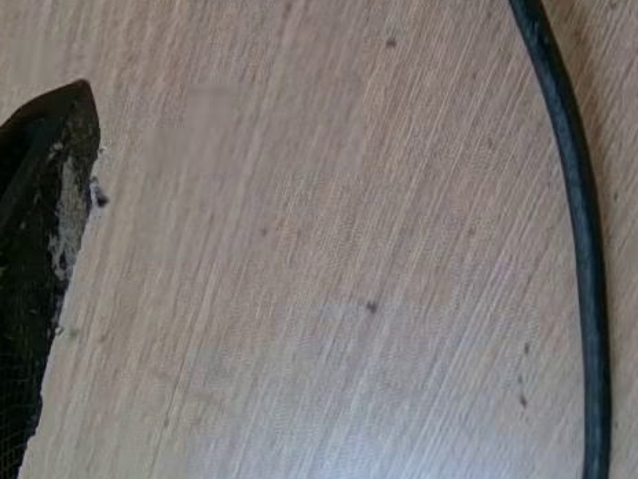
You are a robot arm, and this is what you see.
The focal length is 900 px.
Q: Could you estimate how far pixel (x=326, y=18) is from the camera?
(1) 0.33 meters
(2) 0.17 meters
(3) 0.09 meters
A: (2)
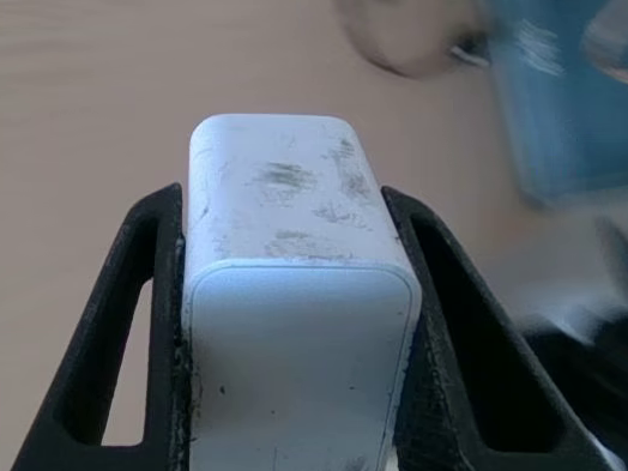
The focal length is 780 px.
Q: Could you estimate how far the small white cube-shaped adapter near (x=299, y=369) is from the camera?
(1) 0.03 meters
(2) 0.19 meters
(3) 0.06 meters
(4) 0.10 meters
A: (4)
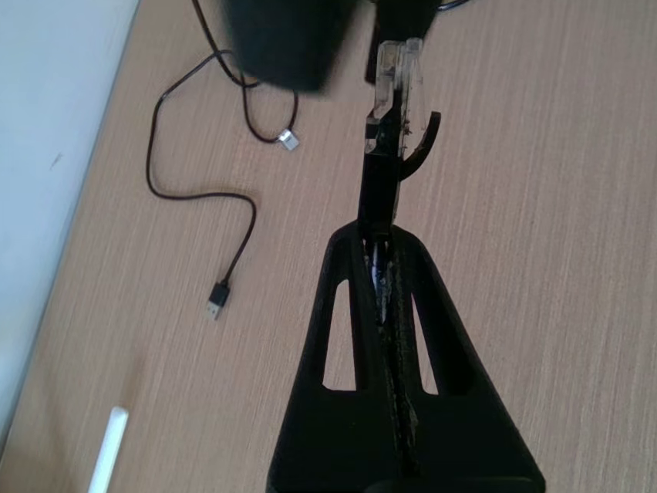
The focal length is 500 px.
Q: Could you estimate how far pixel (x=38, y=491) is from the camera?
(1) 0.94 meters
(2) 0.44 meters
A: (2)
